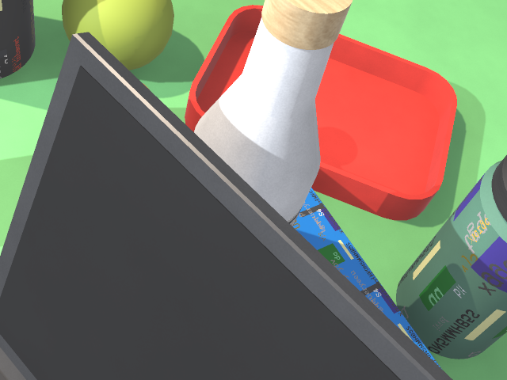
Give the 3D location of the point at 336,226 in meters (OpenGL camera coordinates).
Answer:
(0.050, -0.022, -0.424)

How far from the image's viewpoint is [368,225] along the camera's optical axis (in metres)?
0.48

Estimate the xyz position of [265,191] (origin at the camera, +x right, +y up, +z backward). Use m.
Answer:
(0.005, -0.001, -0.300)

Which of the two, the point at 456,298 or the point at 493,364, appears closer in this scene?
the point at 456,298

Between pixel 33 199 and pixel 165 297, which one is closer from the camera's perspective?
pixel 165 297

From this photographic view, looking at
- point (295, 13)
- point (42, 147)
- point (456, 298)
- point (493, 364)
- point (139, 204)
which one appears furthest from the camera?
point (493, 364)

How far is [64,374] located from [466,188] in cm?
32.4

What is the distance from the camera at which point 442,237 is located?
391mm

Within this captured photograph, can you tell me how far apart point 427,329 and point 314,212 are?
9.7 centimetres

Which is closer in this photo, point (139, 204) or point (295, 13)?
point (295, 13)

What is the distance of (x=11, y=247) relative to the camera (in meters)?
0.34

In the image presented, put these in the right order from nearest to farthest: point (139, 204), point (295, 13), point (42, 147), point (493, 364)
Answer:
point (295, 13)
point (139, 204)
point (42, 147)
point (493, 364)

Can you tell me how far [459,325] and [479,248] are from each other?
6.3 cm

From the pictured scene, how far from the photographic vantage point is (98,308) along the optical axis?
30.6cm

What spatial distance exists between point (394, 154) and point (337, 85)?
7.5 cm

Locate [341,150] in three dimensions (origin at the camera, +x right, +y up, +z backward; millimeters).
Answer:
(64, 29, -513)

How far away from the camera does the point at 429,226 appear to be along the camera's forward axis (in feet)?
1.62

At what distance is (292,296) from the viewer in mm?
237

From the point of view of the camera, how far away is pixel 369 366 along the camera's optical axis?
8.89 inches

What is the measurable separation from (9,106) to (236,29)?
0.613 ft

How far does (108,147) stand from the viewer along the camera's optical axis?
0.893 ft

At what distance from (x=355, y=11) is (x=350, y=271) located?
0.969ft

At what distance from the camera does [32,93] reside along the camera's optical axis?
487 mm
